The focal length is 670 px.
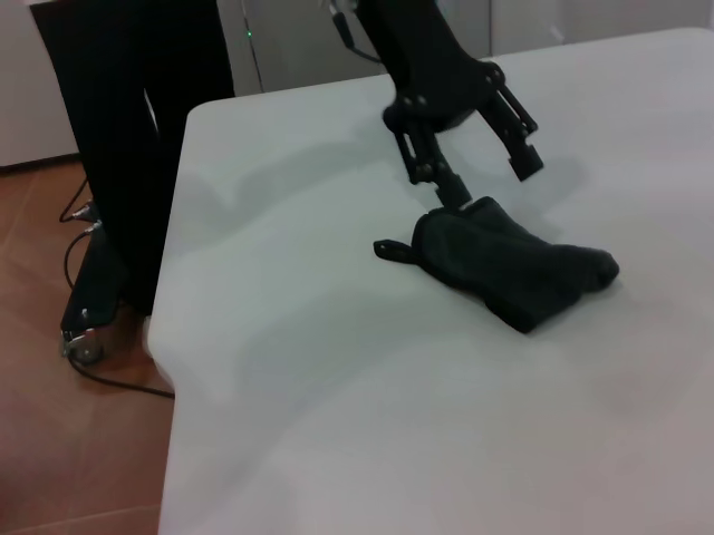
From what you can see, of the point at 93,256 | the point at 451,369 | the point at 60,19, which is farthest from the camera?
the point at 93,256

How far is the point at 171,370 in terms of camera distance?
17.04 inches

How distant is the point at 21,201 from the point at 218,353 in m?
1.786

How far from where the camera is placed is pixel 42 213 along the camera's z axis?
6.251 ft

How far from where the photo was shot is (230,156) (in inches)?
24.98

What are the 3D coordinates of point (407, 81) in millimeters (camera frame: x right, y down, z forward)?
(27, -119, 429)

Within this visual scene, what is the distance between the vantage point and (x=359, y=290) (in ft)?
1.565

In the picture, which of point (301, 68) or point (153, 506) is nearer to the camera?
point (153, 506)

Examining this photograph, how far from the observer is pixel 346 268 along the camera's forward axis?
0.497m

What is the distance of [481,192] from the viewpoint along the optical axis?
0.557 metres

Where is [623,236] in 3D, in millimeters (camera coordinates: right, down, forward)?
(190, -24, 501)

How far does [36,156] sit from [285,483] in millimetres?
2056

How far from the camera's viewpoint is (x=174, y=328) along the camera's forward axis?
463 mm

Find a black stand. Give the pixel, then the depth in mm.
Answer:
(134, 134), 1295 mm

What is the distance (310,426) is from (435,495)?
0.083 m

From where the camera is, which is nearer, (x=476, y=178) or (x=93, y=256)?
(x=476, y=178)

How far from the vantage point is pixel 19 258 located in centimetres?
175.6

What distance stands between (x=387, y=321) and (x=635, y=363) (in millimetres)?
155
